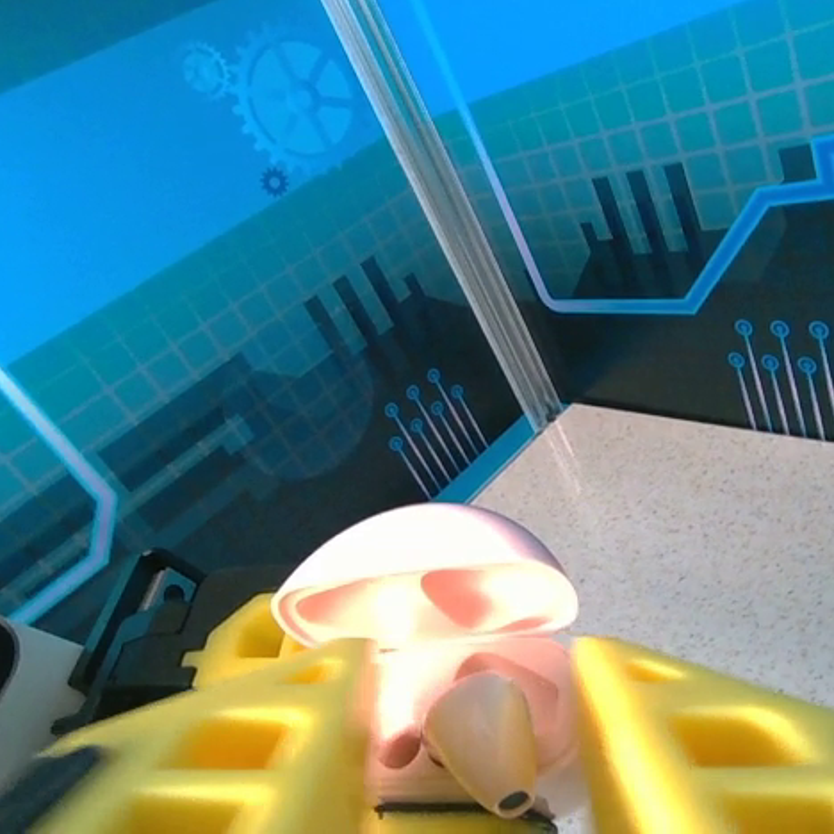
Q: how far away is the pale pink round charging case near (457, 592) from the camera in this shot
Round it.
A: around 4 inches
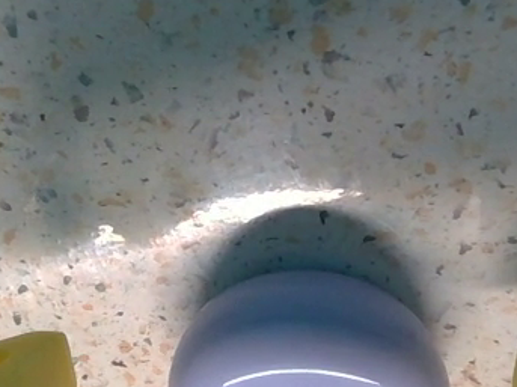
Q: how far away is the lilac charging case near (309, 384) from the camera in this shot
Round it.
A: around 3 inches
